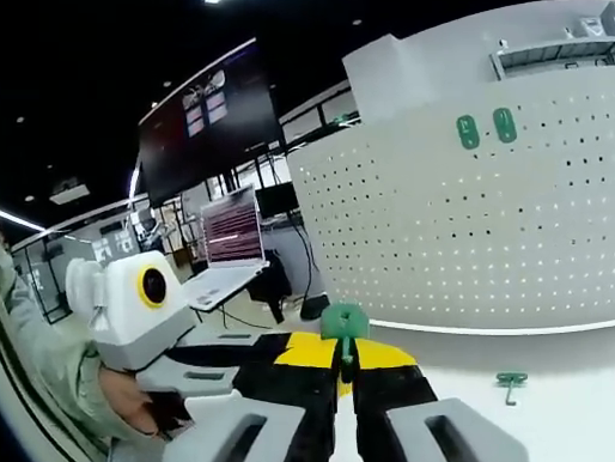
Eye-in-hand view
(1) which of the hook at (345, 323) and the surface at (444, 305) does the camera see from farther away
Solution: the surface at (444, 305)
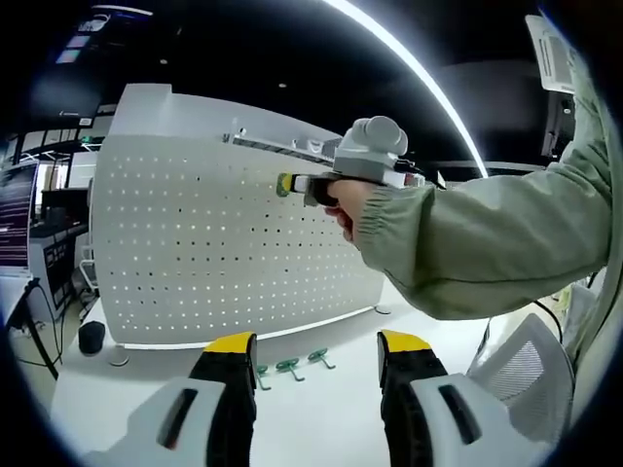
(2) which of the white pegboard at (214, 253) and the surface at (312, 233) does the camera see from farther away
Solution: the surface at (312, 233)
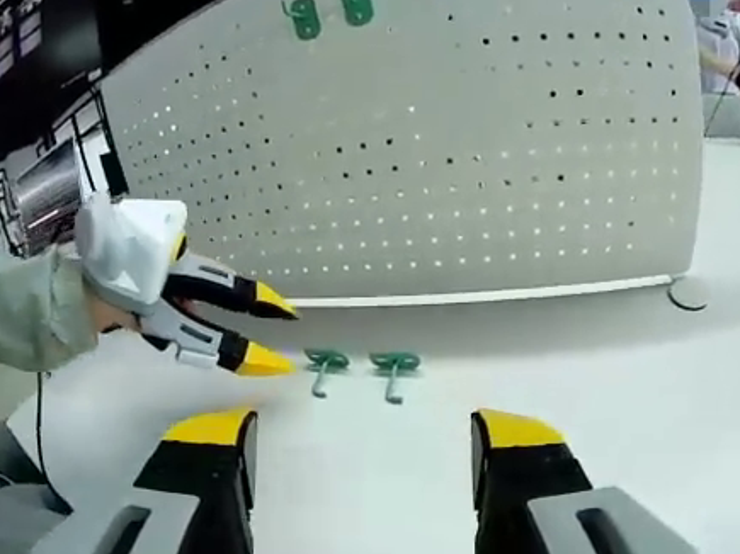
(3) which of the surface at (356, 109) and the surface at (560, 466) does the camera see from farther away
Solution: the surface at (356, 109)
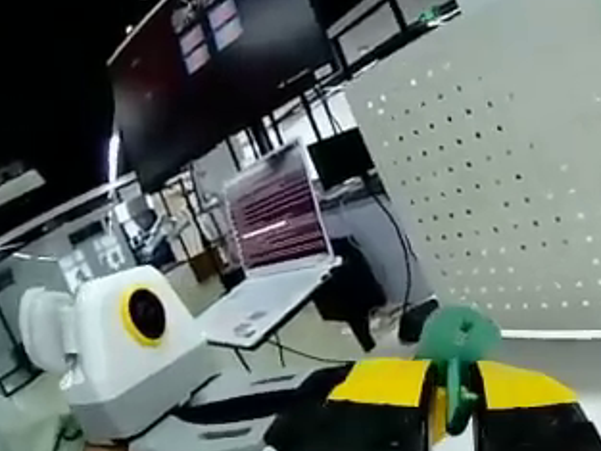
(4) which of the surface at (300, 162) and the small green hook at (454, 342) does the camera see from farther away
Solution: the surface at (300, 162)
